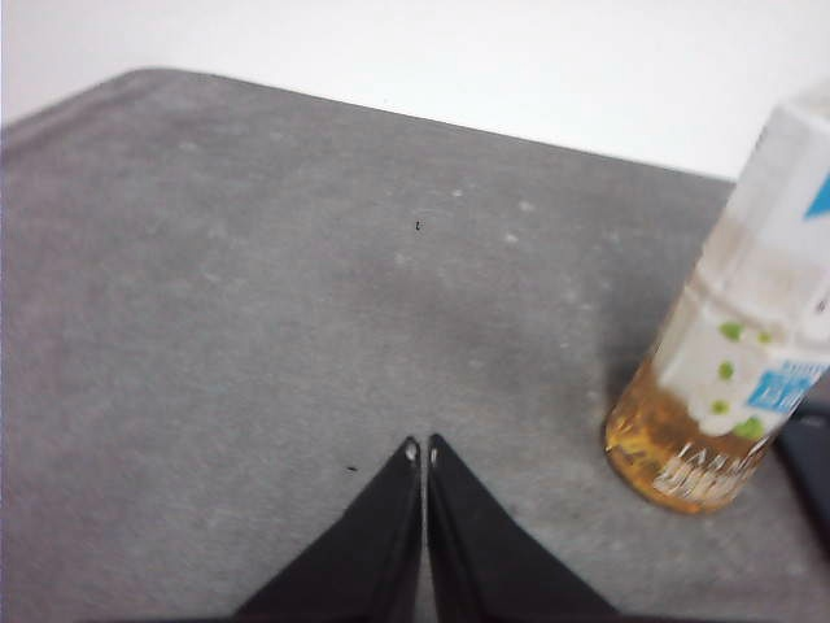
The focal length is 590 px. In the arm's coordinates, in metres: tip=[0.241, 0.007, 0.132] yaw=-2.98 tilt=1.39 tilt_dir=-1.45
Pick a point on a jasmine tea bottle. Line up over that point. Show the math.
Jasmine tea bottle: at (732, 336)
Going straight down, the gripper lands: below the picture
Offset right in the picture ≈ 0.119 m
Offset up in the picture ≈ 0.097 m
Picture right, in the arm's axes = (cos(yaw), sin(yaw)) = (cos(-2.98), sin(-2.98)) = (-0.987, -0.161)
Picture up, in the arm's axes = (-sin(yaw), cos(yaw)) = (0.161, -0.987)
Move = offset right * picture right + offset up * picture up = 0.119 * (-0.987, -0.161) + 0.097 * (0.161, -0.987) = (-0.102, -0.115) m
Goal = tip + move = (0.241, 0.007) + (-0.102, -0.115) = (0.139, -0.108) m
Distance to move = sqrt((-0.102)^2 + (-0.115)^2) = 0.154 m
Lined up to begin with (within 0.02 m)? 0.154 >= 0.02, so no
